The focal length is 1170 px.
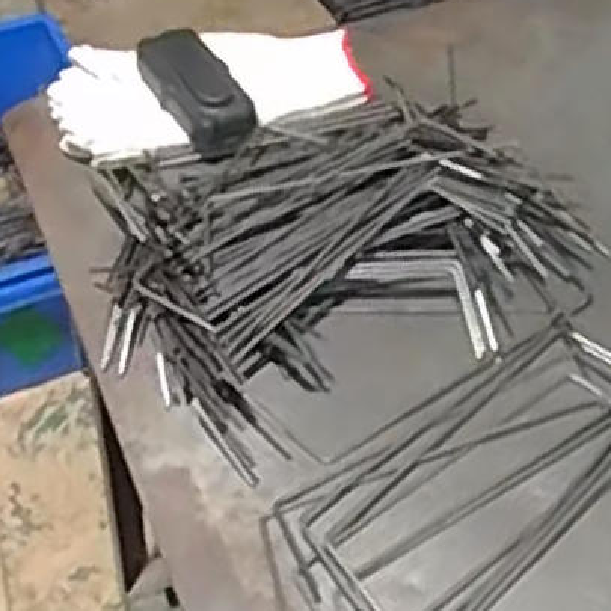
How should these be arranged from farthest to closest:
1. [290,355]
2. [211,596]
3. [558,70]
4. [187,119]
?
[558,70] > [187,119] > [290,355] > [211,596]

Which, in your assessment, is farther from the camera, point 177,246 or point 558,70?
point 558,70

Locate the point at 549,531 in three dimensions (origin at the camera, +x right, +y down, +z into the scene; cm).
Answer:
(11.8, 10.9, 59.3)

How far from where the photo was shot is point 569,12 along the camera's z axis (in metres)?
0.92

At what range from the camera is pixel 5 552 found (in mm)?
1381

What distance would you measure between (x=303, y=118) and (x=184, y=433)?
25.8cm

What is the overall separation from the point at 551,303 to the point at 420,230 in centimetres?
8.6

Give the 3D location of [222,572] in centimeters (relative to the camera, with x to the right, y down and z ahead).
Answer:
(-4.1, 12.9, 58.3)

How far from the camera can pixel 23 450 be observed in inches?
58.58

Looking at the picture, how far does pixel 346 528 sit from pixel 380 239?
177mm

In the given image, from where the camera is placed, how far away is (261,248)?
2.221 ft

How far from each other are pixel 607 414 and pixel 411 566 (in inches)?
5.51

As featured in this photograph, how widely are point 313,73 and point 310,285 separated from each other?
214 millimetres

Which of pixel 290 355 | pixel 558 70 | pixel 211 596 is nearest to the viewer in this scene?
pixel 211 596

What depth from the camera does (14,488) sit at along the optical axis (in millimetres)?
1451

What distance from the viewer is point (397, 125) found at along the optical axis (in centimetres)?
76.1

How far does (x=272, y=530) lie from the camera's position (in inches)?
23.52

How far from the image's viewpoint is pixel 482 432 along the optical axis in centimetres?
63.0

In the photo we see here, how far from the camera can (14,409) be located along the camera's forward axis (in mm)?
1526

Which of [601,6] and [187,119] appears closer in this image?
[187,119]

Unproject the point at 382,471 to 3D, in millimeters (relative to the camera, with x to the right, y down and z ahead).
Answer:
(39, 84, 616)

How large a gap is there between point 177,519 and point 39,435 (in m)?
0.95

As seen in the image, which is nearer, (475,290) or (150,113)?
(475,290)
